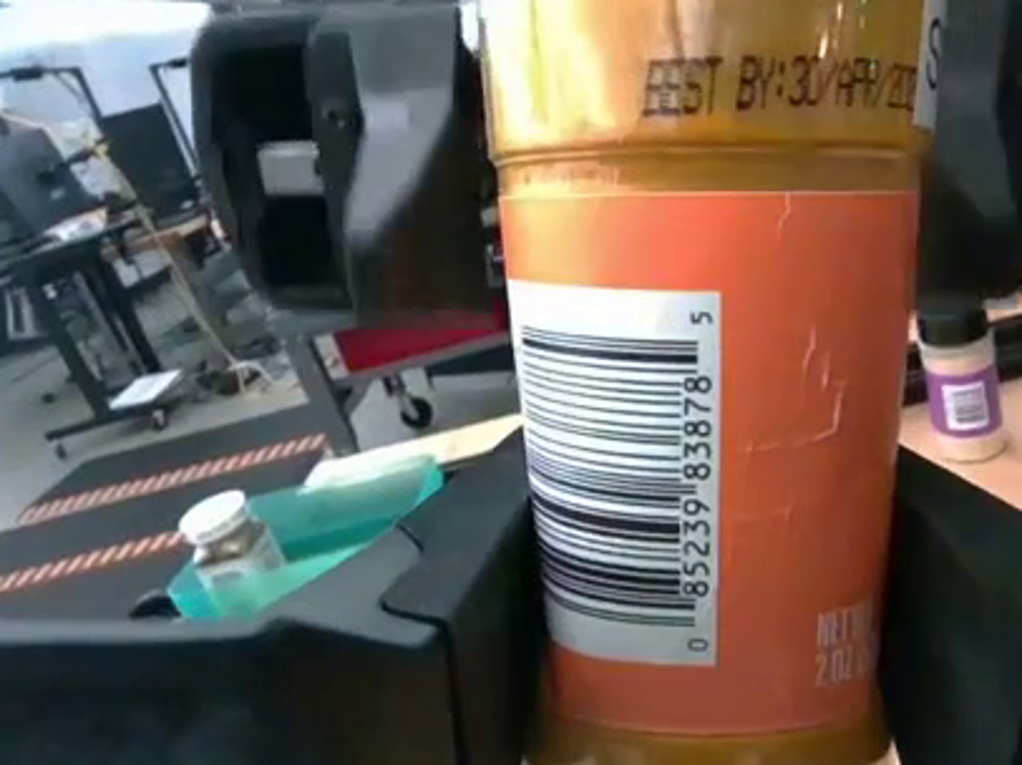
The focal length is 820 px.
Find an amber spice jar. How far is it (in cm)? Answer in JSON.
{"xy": [718, 371], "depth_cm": 6.8}
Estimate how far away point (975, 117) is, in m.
0.114
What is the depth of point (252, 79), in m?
0.161
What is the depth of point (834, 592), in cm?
7.4
